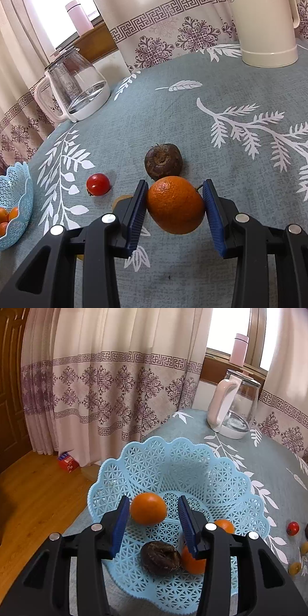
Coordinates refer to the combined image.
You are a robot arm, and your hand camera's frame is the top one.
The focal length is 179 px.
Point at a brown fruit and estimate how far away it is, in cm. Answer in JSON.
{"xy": [163, 161], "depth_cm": 18.1}
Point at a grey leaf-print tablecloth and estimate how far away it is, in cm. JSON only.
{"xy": [235, 86], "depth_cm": 26.4}
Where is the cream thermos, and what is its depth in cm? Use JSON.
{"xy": [261, 14], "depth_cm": 22.5}
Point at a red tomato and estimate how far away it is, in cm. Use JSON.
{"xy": [98, 184], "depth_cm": 19.6}
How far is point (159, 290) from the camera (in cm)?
10.1
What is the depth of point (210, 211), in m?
0.09
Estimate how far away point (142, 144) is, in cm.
24.9
